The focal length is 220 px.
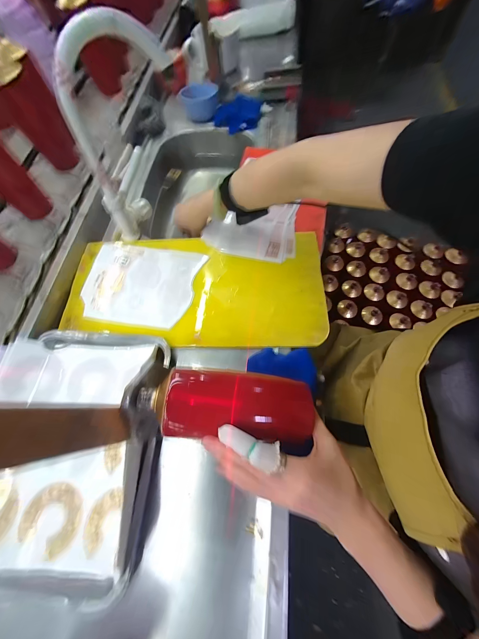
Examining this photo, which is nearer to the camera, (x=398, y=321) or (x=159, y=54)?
(x=159, y=54)

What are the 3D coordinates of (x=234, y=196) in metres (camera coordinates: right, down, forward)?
(-0.009, -0.207, 0.369)

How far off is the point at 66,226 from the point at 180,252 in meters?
0.278

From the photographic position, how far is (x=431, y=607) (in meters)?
0.197

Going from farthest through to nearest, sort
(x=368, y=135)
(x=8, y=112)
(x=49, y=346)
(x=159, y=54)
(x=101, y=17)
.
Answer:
(x=8, y=112) → (x=49, y=346) → (x=159, y=54) → (x=101, y=17) → (x=368, y=135)

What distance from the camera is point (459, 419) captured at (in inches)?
6.91

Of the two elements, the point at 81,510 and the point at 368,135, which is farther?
the point at 81,510

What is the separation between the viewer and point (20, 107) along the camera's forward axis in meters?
0.468

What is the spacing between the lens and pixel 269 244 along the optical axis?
45.2 centimetres

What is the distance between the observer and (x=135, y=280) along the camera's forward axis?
1.469ft

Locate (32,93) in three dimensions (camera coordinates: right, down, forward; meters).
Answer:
(-0.434, -0.475, 0.461)

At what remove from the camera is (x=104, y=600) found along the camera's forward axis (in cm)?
26.9

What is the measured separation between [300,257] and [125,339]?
36.2cm

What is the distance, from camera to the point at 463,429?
172 mm

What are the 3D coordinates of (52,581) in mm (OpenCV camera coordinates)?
(-239, 336, 282)

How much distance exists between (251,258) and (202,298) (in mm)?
130

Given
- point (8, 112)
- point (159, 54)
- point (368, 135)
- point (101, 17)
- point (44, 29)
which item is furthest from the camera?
point (44, 29)

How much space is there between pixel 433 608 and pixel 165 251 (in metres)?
0.587

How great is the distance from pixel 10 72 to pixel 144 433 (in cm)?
72.0

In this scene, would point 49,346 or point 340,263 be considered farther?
point 340,263

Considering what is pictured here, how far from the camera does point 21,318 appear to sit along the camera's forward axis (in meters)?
0.420

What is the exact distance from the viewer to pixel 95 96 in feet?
2.379

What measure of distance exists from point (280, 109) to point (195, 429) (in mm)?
874
